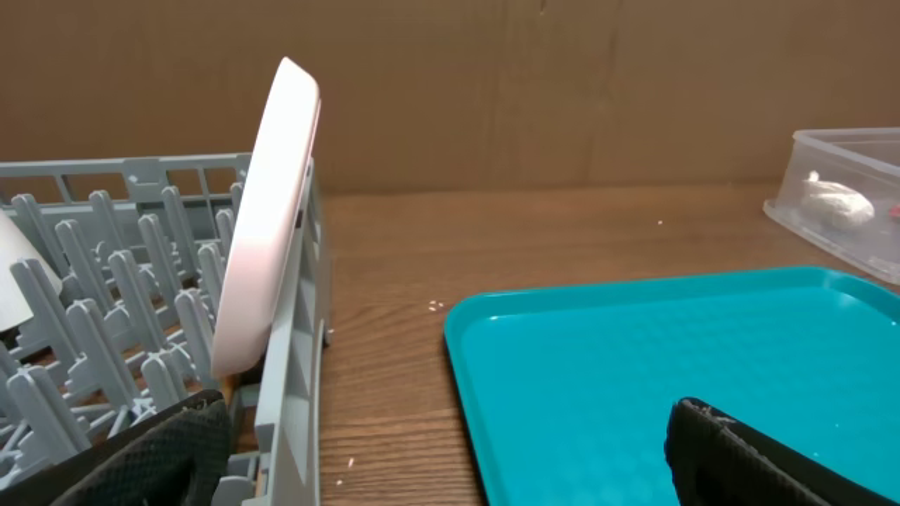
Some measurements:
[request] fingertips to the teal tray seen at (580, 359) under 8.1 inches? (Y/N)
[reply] N.
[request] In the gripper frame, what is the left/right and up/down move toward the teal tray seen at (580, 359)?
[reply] 3.9 inches right, then 6.0 inches down.
